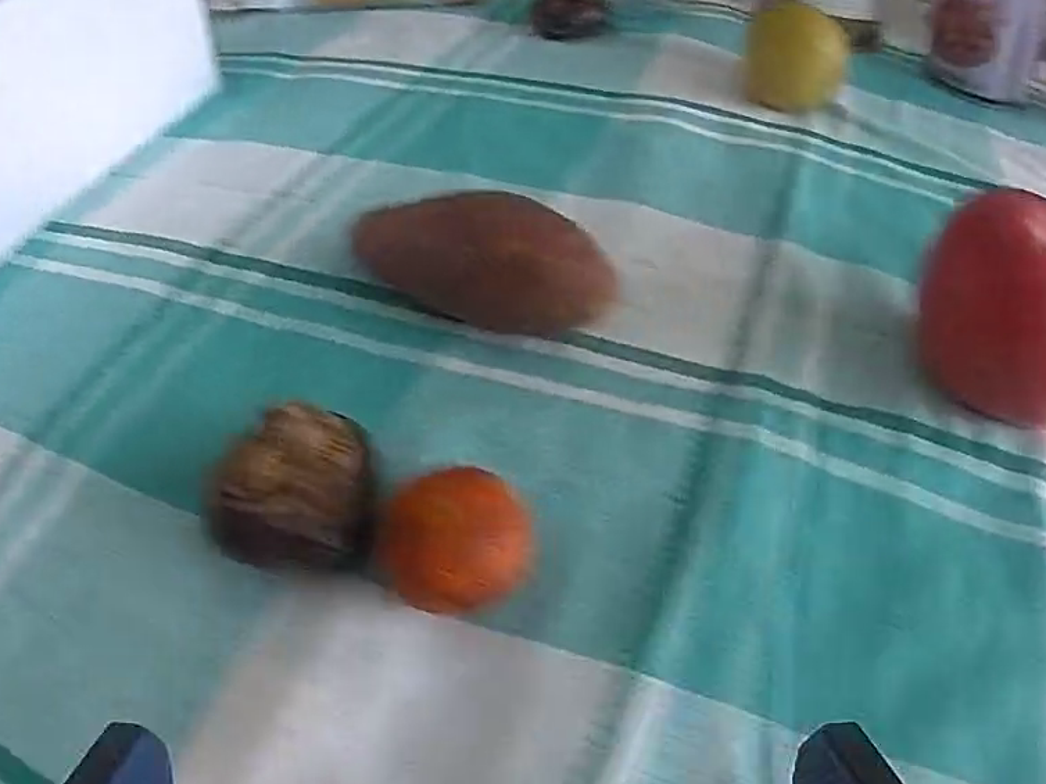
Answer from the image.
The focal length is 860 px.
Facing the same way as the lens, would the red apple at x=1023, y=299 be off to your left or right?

Right

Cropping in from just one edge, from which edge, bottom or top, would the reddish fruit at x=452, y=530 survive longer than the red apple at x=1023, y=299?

Top

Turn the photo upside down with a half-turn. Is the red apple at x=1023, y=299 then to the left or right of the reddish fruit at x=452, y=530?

Left

